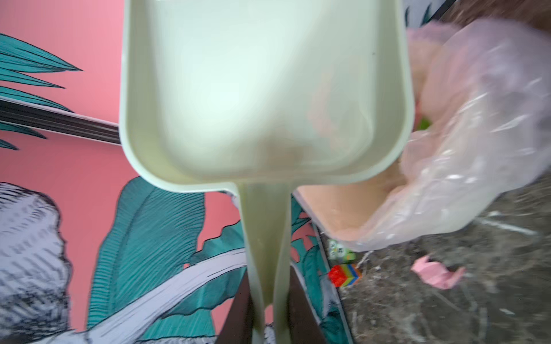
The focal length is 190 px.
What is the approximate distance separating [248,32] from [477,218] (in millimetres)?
428

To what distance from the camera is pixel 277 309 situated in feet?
0.228

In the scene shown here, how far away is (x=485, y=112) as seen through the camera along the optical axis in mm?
141

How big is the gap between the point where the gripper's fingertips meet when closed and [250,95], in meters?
0.089

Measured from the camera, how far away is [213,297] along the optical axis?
1.343 ft

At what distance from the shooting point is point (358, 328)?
443 mm

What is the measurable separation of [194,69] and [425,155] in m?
0.190

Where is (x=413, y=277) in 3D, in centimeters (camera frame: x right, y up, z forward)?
(27.6, -20.1, 37.2)

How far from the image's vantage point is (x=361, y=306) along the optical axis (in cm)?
44.7

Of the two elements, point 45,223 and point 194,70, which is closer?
point 194,70

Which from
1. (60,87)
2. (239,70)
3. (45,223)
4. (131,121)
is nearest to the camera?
(131,121)

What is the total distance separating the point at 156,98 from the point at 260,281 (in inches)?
3.75

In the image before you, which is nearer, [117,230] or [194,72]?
[194,72]

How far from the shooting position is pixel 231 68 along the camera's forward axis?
0.106 metres

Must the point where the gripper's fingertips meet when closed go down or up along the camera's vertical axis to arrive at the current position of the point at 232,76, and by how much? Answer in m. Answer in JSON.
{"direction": "up", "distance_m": 0.097}

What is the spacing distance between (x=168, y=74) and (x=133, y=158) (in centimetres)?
5.1

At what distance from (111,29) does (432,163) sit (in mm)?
547

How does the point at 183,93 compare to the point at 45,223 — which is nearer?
the point at 183,93

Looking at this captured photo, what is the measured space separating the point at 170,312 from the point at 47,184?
34.1cm

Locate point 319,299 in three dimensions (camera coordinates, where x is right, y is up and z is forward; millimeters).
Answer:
(135, -341, 529)

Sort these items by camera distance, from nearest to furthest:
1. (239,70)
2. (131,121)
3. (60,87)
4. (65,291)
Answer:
(131,121) < (239,70) < (65,291) < (60,87)

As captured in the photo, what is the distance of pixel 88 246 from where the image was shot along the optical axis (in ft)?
1.177

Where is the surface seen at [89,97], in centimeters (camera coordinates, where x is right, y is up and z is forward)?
(-42.1, 15.0, 45.0)

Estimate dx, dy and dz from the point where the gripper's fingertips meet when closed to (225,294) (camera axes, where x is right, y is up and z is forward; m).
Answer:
(-0.097, -0.212, 0.330)

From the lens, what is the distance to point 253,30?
0.344 ft

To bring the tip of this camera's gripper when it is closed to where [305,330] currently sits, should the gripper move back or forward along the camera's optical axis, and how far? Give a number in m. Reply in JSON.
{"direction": "back", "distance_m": 0.036}

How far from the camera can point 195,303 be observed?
0.388 m
